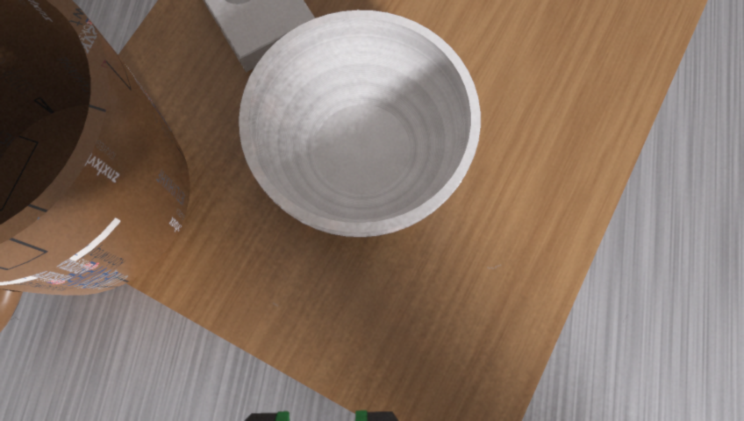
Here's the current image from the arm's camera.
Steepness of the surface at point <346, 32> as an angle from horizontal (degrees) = 82
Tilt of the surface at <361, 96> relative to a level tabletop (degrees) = 33
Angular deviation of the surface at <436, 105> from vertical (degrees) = 40
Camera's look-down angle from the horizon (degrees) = 74
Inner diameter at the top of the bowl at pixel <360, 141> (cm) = 8
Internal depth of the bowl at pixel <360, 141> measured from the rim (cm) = 3
